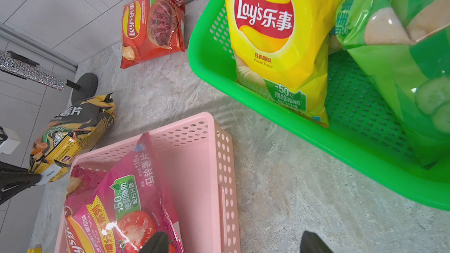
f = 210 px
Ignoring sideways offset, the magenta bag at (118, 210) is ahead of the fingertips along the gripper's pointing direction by 143 mm.
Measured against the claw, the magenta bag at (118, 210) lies left.
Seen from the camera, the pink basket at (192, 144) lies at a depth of 369 mm.
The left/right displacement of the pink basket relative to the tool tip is 78 mm to the left.
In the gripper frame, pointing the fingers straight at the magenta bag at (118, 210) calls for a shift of 163 mm to the left and 145 mm down.
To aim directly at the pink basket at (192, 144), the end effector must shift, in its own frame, down.
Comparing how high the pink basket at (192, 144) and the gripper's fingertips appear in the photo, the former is higher.
